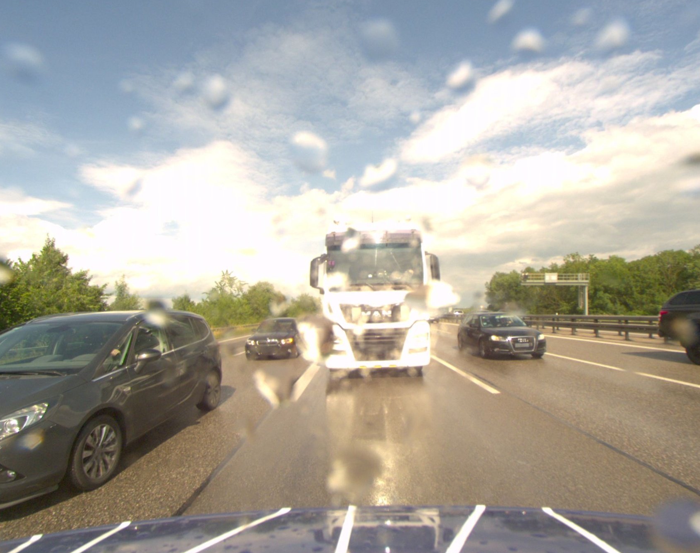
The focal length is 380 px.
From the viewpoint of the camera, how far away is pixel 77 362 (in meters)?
4.99

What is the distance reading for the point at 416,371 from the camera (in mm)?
8374

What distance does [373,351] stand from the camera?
8358 millimetres

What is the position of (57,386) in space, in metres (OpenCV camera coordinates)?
(-2.77, 1.04, 3.53)

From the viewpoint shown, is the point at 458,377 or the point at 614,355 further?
the point at 614,355

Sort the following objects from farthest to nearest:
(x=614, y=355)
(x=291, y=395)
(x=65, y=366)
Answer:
(x=614, y=355) > (x=291, y=395) > (x=65, y=366)

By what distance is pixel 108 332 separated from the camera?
441 centimetres

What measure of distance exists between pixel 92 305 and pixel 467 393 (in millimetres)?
21820

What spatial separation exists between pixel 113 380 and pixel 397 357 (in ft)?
18.9

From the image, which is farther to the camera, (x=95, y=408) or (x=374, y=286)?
(x=374, y=286)

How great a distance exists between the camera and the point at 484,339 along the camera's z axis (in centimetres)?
1118

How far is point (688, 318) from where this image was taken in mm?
9078

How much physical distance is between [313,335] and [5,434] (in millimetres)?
24534

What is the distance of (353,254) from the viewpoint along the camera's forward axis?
8721 millimetres

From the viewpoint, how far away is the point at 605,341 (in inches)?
626

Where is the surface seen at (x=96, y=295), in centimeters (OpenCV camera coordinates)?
(-1515, 115, 2283)

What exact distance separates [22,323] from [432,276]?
1627 cm

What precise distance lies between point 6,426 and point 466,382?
24.9 ft

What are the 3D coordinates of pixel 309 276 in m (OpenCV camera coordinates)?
(-0.91, 0.00, 8.66)

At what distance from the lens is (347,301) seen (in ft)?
29.7

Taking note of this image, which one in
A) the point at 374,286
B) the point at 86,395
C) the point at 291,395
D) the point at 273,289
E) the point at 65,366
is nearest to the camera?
the point at 86,395

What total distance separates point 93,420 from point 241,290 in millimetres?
58112

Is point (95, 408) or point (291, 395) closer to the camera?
point (95, 408)
